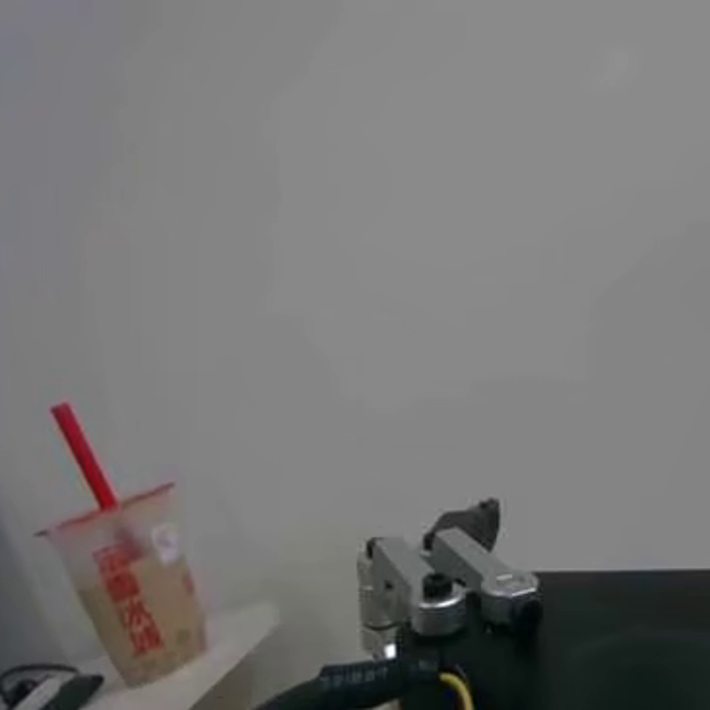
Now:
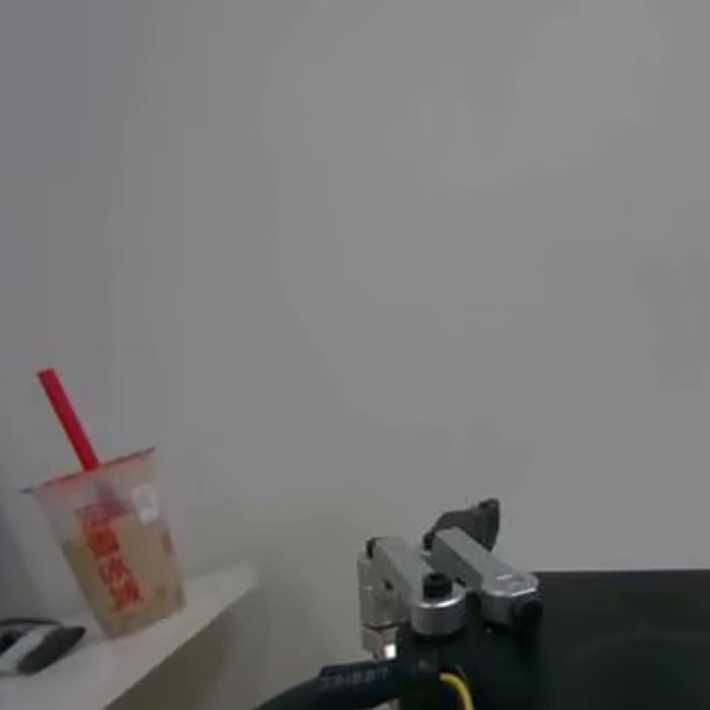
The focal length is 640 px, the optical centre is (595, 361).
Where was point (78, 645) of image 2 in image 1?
[97, 694]
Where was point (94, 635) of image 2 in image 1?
[113, 683]
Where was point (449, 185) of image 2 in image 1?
[473, 202]
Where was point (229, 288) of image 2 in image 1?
[247, 314]
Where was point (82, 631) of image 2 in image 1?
[100, 680]
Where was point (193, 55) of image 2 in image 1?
[207, 75]
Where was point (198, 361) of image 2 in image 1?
[216, 391]
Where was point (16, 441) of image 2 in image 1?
[28, 478]
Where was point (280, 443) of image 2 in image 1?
[302, 474]
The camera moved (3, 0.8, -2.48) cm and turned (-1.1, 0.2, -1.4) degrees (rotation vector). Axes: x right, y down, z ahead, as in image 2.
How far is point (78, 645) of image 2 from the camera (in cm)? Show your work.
In image 1: (97, 694)
Lens distortion: too large to triangulate
Estimated depth: about 53.1 cm
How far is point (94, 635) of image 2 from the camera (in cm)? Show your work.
In image 1: (113, 683)
Lens distortion: too large to triangulate
Estimated depth: about 54.1 cm
